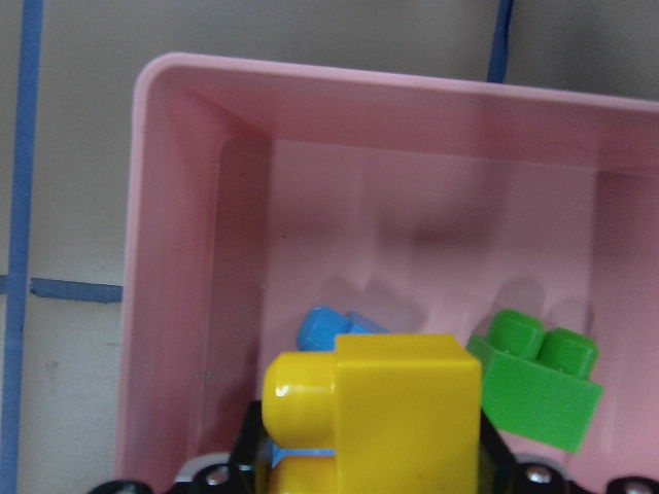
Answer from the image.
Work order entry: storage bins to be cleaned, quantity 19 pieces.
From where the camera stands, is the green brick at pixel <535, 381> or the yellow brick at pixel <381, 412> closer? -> the yellow brick
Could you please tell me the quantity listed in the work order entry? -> The quantity listed is 19 pieces.
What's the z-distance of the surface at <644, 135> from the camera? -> around 179mm
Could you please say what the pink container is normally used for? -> It is normally used for holding or storing small items.
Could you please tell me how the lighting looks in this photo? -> Somewhat dim, with soft shadows.
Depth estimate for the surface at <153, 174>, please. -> around 158mm
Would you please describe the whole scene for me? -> A yellow toy brick is close to the camera, between the dark parts of a gripper, above a pink plastic bin. A green brick and a partly hidden blue brick are in the bin. The bin sits on a greyish surface marked with strips of blue tape.
